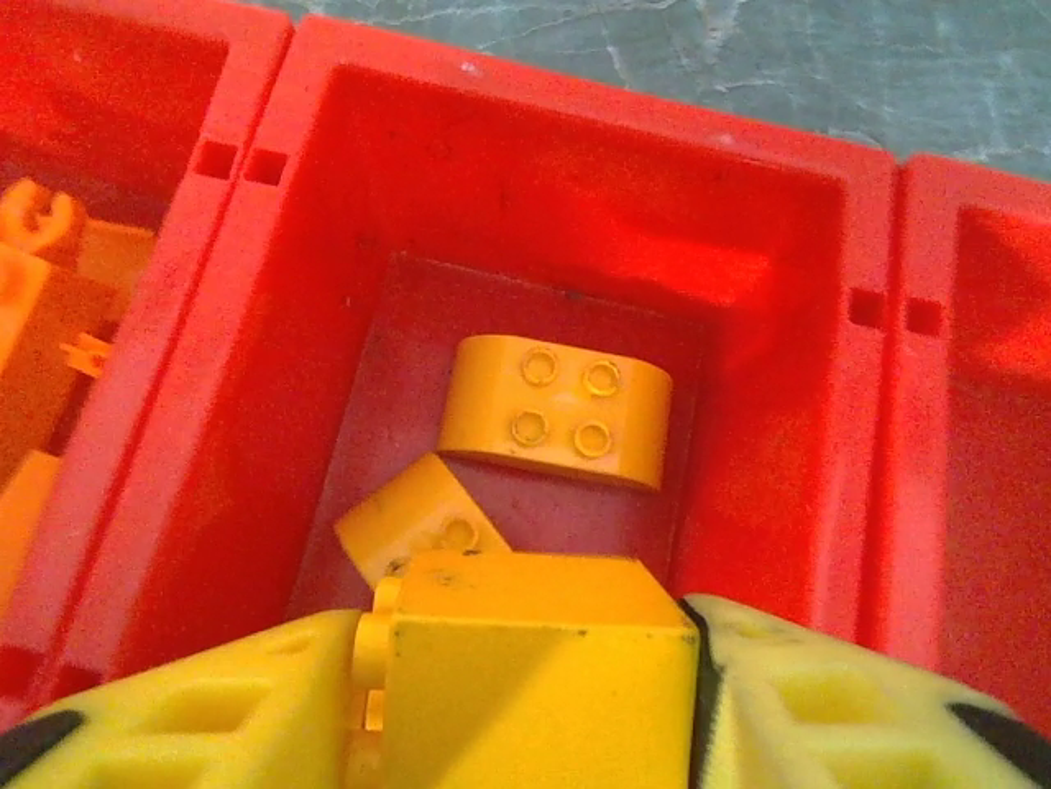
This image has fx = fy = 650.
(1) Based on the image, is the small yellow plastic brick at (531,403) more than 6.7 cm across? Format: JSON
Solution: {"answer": false}
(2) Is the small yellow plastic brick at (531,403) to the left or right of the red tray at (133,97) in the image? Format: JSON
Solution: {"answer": "right"}
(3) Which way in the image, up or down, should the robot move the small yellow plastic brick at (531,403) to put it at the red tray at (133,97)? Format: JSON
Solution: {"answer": "up"}
